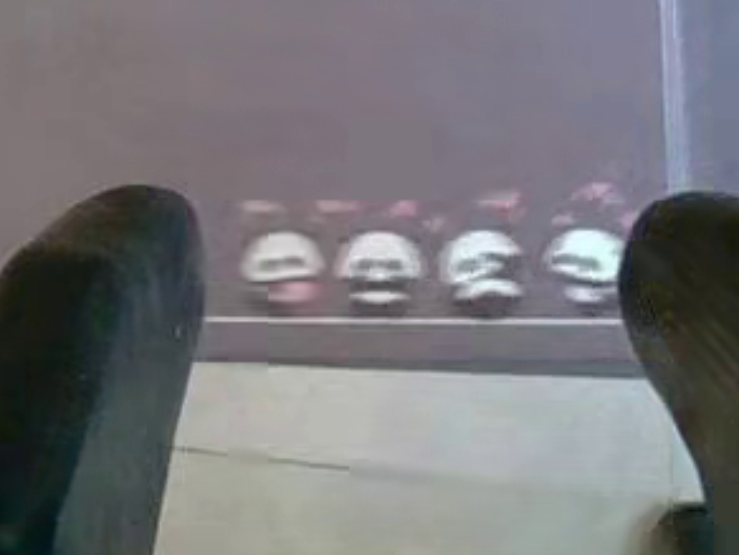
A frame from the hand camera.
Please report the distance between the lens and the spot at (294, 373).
That's 64.7 cm.

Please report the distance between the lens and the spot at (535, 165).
That's 62.9 cm.

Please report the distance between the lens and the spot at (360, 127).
That's 65.3 cm.

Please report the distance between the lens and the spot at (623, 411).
That's 60.7 cm.

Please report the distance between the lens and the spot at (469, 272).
That's 63.1 cm.

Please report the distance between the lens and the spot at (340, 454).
That's 63.7 cm.

